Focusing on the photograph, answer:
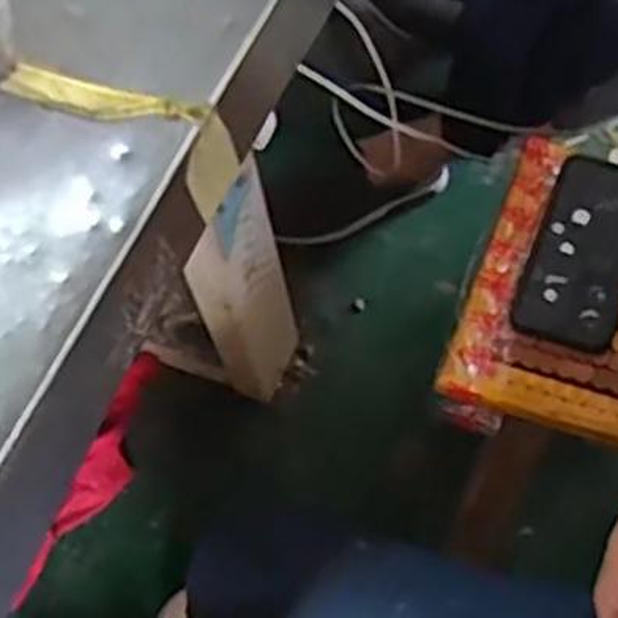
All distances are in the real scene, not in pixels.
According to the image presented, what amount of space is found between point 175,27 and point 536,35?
0.602m

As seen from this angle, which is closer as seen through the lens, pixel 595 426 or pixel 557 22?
pixel 595 426

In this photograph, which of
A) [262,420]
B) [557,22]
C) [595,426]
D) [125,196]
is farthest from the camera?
[262,420]

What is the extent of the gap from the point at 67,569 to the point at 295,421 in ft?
1.100

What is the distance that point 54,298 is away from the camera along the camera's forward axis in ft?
1.577

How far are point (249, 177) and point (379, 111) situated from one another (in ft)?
0.655

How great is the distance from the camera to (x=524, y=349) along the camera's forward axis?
710 mm

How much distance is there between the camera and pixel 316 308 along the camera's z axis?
129.4cm

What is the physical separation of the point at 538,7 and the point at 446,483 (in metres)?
0.592

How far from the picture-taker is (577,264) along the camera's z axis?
2.394ft

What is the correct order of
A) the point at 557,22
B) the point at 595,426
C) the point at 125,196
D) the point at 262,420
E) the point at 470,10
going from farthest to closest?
the point at 262,420, the point at 470,10, the point at 557,22, the point at 595,426, the point at 125,196

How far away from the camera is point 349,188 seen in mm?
1343

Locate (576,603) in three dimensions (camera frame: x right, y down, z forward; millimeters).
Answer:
(152, 167, 512)

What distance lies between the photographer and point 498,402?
0.702m

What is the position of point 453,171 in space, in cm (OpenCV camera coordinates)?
(20.8, -19.5, 138.3)

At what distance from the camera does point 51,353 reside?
462 mm

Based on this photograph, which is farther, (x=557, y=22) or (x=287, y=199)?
(x=287, y=199)

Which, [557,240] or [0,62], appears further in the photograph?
[557,240]

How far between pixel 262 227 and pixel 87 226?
1.664ft

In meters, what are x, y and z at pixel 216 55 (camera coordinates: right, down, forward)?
(-0.047, -0.133, 0.542)

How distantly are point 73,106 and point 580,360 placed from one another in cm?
39.2

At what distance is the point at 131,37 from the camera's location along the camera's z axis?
0.558 metres

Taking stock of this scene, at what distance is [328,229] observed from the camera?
1381 mm
